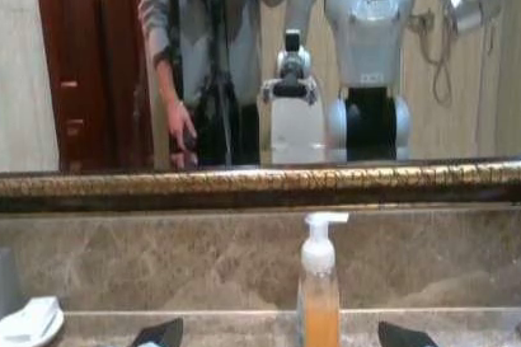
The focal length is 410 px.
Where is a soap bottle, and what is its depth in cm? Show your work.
Pixel: (319, 292)
Endpoints: (297, 294), (338, 296)
Size in pixels = sqrt((338 - 297)^2 + (296 - 294)^2) = 41 px
Real size ≈ 4.1 cm
Distance = focal length * real size / size in pixels = 410 * 4.1 / 41 = 41.0 cm
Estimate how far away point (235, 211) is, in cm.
50.4
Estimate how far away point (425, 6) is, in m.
2.133
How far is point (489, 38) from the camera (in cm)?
215.4
